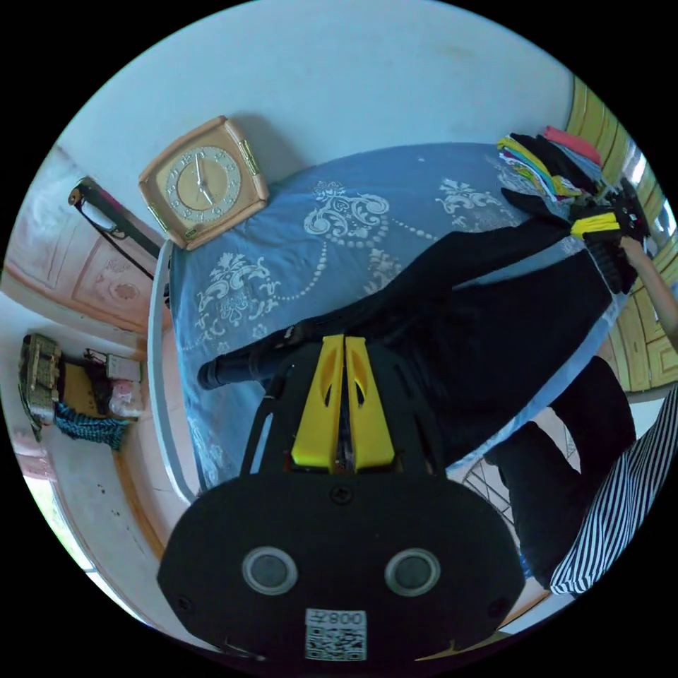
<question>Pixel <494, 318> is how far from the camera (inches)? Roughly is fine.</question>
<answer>It's 16 in away.</answer>
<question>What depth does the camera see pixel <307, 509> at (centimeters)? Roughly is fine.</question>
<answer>Somewhere near 4 cm.</answer>
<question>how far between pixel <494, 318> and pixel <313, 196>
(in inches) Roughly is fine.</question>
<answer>Roughly 27 in.</answer>
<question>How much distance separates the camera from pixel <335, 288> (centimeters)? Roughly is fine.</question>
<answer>It's roughly 49 cm from the lens.</answer>
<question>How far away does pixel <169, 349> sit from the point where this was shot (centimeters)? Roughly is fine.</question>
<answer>Close to 135 cm.</answer>
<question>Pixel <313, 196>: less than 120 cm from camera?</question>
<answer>Yes</answer>
